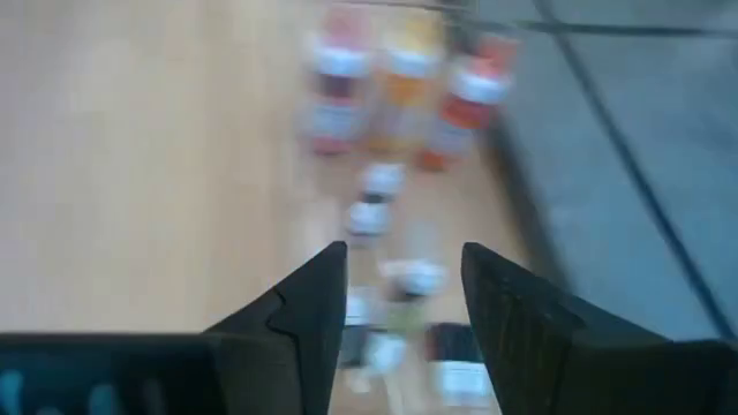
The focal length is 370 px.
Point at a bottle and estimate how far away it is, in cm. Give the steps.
Position in the image: (480, 78)
Opposite edges: (450, 92), (489, 117)
Span in pixels = √((489 - 450)² + (117 - 92)²) = 46 px
Physical span ≈ 3.2 cm
Depth = focal length · physical span / span in pixels = 370 · 3.2 / 46 = 25.7 cm
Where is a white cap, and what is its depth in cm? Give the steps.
Position in the image: (383, 178)
Opposite edges: (383, 164), (383, 194)
Span in pixels = 194 - 164 = 30 px
Physical span ≈ 2.0 cm
Depth = focal length · physical span / span in pixels = 370 · 2.0 / 30 = 24.7 cm
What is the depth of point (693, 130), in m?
1.625
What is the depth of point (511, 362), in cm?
7.9
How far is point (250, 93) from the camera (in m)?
0.303
